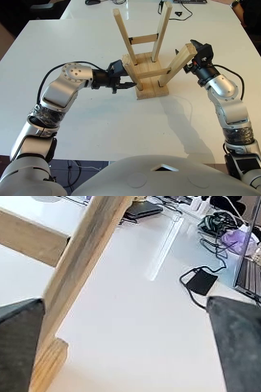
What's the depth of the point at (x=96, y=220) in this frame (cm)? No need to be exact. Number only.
16
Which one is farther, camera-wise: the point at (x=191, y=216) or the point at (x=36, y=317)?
point at (x=191, y=216)
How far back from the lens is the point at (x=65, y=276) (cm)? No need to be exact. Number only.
17
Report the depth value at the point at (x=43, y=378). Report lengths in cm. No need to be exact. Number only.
23
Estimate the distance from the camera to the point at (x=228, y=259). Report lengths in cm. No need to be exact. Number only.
79
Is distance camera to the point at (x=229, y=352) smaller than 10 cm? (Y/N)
Y.
